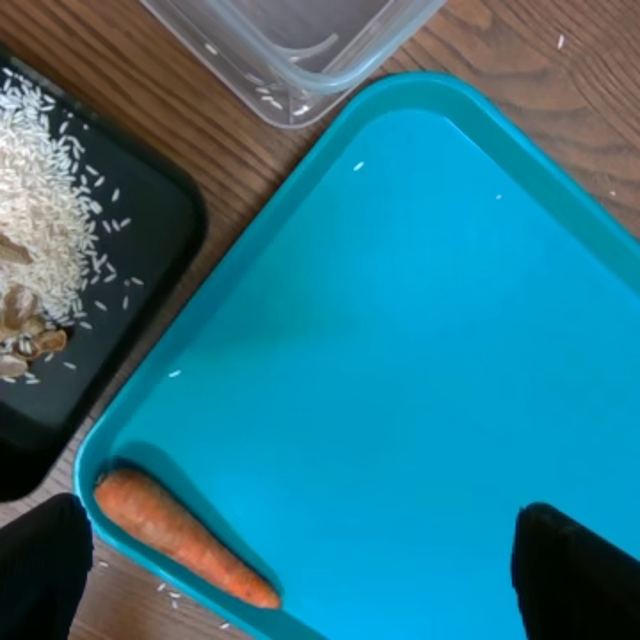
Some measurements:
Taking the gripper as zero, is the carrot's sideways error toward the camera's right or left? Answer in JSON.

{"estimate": "left"}

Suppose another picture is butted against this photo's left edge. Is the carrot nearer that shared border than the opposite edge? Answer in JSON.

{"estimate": "yes"}

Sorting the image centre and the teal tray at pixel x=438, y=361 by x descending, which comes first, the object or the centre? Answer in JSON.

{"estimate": "the object"}

